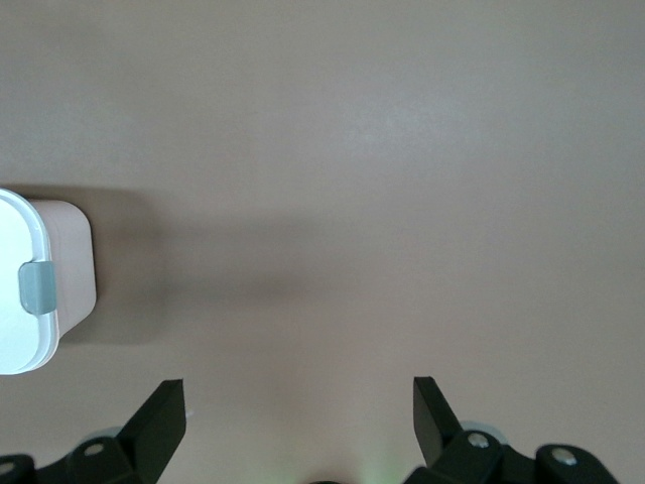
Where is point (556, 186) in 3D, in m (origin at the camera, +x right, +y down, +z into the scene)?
(0.347, -0.086, 0.580)

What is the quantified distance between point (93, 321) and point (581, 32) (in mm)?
858

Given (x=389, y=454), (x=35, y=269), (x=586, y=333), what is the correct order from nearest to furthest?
1. (x=35, y=269)
2. (x=586, y=333)
3. (x=389, y=454)

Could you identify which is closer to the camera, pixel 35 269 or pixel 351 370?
pixel 35 269

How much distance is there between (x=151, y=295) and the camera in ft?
2.07

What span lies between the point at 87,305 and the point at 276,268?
29.3 cm

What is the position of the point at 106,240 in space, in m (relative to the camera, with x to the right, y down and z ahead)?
(-0.347, -0.005, 0.616)

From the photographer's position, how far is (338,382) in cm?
65.4

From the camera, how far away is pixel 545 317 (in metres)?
0.62

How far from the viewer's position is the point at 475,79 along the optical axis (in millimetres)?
553

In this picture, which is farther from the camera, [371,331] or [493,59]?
[371,331]

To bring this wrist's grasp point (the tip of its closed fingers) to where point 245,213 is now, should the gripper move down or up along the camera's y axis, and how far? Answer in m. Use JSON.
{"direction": "up", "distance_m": 0.106}

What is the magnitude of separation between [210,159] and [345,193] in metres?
0.21

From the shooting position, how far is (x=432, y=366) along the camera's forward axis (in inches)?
25.33

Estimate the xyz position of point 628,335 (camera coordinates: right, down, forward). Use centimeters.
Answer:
(48.9, 14.8, 62.2)

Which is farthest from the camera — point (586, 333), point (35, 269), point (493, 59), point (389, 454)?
point (389, 454)

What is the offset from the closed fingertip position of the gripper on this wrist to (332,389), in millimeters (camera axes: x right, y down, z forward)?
(23, 187, 493)

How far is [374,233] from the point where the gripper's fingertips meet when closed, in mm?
453

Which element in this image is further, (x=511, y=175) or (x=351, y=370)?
(x=351, y=370)

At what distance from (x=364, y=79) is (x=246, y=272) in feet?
1.12

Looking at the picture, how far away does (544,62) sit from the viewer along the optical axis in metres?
0.55

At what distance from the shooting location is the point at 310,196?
1.947 ft

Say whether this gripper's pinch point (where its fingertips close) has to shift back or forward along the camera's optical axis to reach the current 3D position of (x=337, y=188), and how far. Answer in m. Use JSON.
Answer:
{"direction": "forward", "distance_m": 0.426}

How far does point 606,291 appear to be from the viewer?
60.9 centimetres

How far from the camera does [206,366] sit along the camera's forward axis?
65.4 cm

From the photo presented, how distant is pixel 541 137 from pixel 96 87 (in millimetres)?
659

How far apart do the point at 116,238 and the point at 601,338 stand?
79.4 centimetres
